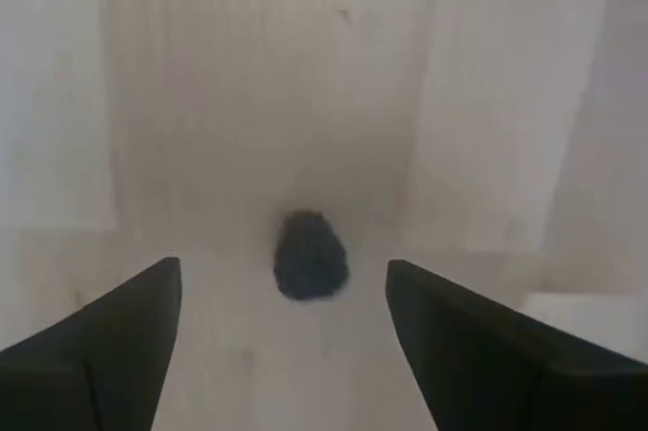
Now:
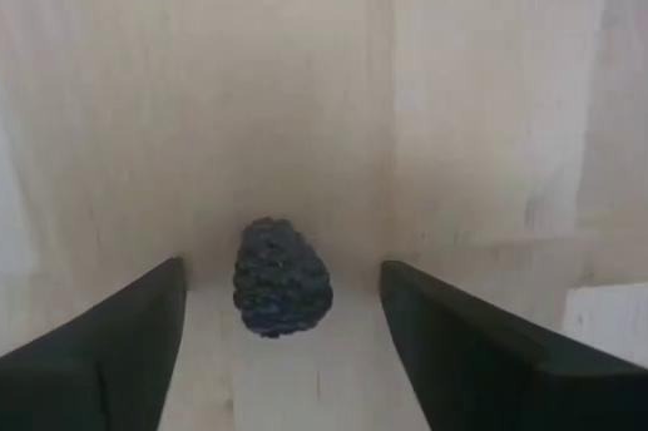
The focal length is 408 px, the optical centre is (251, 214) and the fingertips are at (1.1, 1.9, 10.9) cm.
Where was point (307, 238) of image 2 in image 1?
[335, 229]
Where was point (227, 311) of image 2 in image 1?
[264, 275]
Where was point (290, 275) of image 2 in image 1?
[320, 258]
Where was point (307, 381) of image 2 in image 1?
[318, 337]
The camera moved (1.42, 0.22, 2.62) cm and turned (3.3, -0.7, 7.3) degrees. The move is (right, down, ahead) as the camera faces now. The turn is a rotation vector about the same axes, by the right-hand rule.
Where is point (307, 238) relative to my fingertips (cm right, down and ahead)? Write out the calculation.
In image 1: (335, 229)
Lens distortion: small
Corrected for the turn = (335, 229) rotated by (-3.3, 0.7, -7.3) degrees = (343, 241)
Parallax in x = 343 - 307 = 36 px
Pixels from centre = 343 - 251 = 92 px
Depth = (focal length * move right - pixels from centre * move ahead) / parallax = (408 * 1.42 - 92 * 2.62) / 36 = (579.36 - 241.04) / 36 = 338.32 / 36 = 9.4 cm
Right of the camera = (x - centre x) * depth / focal length = (307 - 251) * 9.4 / 408 = 1.3 cm
Down from the camera = (y - centre y) * depth / focal length = (238 - 214) * 9.4 / 408 = 0.6 cm
Offset = (right, down, depth) - fingertips = (1.3, 0.6, 9.4) - (1.1, 1.9, 10.9) = (0.2, -1.3, -1.5) cm
Between the fingers? maybe
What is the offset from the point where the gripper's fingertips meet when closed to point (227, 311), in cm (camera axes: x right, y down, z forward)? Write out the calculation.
In image 1: (264, 275)
Lens distortion: small
Corrected for the turn = (264, 275) rotated by (-3.3, 0.7, -7.3) degrees = (278, 297)
Parallax in x = 278 - 227 = 51 px
Pixels from centre = 278 - 251 = 27 px
Depth = (focal length * move right - pixels from centre * move ahead) / parallax = (408 * 1.42 - 27 * 2.62) / 51 = (579.36 - 70.74) / 51 = 508.62 / 51 = 10.0 cm
Right of the camera = (x - centre x) * depth / focal length = (227 - 251) * 10.0 / 408 = -0.6 cm
Down from the camera = (y - centre y) * depth / focal length = (311 - 214) * 10.0 / 408 = 2.4 cm
Offset = (right, down, depth) - fingertips = (-0.6, 2.4, 10.0) - (1.1, 1.9, 10.9) = (-1.7, 0.5, -0.9) cm
Between the fingers? yes
